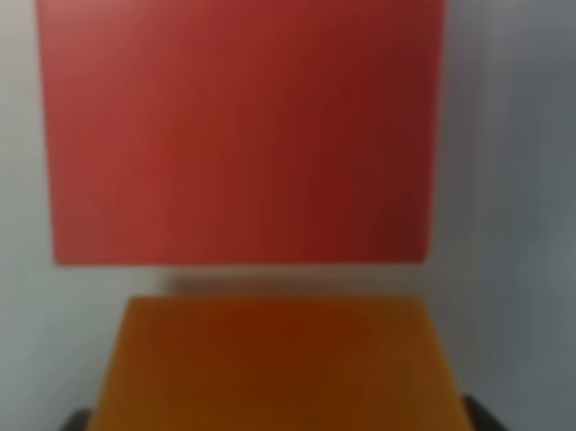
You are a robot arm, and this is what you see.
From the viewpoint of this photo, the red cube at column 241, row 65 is 4 inches away.
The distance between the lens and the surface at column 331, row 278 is 6 inches.
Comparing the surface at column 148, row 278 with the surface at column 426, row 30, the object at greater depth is the surface at column 148, row 278.
